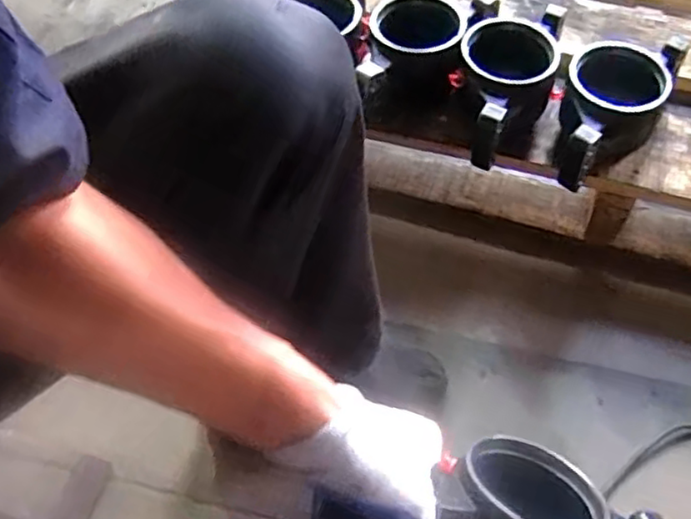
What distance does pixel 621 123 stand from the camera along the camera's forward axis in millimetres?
693

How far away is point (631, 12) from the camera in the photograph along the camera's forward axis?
0.932m

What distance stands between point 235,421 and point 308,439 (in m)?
0.044

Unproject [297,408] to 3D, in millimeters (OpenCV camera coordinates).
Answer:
(-25, 84, 392)

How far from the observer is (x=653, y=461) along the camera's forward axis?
27.38 inches

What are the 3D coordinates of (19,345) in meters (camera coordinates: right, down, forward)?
(-0.164, 0.043, 0.368)

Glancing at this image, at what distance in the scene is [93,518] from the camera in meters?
0.708

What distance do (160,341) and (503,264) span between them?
576mm

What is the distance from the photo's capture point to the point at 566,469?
52.5 centimetres

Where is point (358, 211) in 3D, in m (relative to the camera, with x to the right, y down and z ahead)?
(0.012, -0.038, 0.517)

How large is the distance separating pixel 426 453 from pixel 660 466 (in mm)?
393

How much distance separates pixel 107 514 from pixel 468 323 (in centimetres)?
43.0

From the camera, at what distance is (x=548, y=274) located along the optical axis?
0.842 metres

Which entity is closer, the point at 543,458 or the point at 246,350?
the point at 246,350

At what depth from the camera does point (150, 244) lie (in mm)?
385

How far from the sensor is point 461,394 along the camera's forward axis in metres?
0.746

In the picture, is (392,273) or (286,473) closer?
(286,473)

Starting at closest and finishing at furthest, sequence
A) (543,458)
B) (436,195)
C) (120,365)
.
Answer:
(120,365)
(543,458)
(436,195)

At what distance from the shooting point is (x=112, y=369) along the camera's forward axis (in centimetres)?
38.3

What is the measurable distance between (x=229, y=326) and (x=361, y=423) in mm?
101

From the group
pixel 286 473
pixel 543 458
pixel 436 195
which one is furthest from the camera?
pixel 436 195

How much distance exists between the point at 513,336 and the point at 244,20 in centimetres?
53.7

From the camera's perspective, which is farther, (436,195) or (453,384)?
(436,195)
